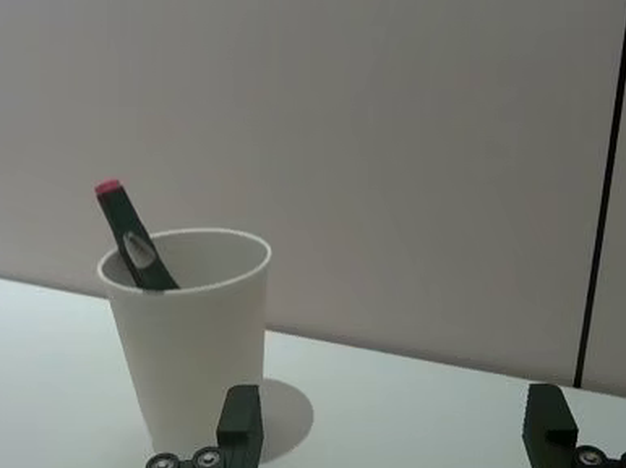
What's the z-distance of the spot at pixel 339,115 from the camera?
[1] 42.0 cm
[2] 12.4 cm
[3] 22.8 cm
1
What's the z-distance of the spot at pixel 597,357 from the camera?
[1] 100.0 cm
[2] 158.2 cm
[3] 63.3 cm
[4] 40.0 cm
4
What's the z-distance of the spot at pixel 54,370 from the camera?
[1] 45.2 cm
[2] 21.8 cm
1
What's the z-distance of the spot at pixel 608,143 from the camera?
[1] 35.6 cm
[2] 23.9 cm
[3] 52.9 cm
1
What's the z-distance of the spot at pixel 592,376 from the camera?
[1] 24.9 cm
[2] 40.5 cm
2
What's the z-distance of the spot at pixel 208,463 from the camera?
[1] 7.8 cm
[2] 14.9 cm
2
